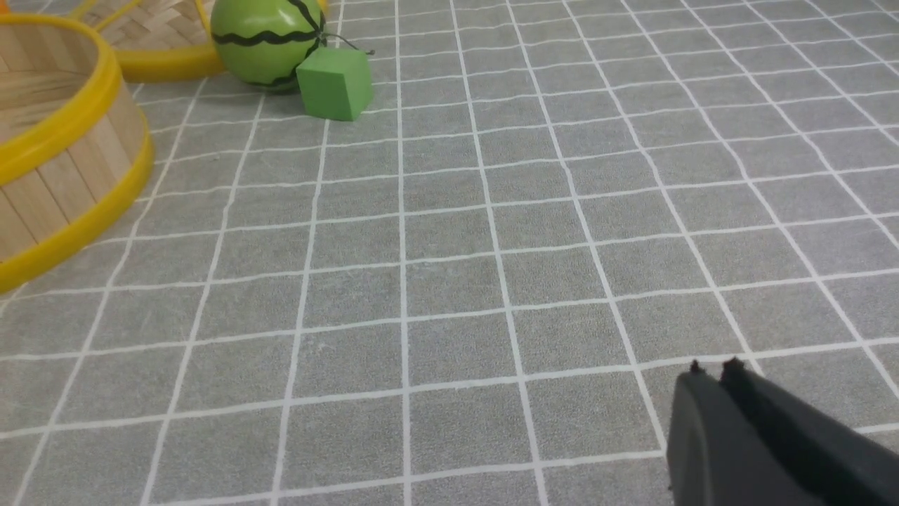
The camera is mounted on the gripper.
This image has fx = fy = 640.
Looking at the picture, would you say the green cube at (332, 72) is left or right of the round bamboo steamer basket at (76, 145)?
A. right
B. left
A.
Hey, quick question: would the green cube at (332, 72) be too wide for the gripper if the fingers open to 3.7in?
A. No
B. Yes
A.
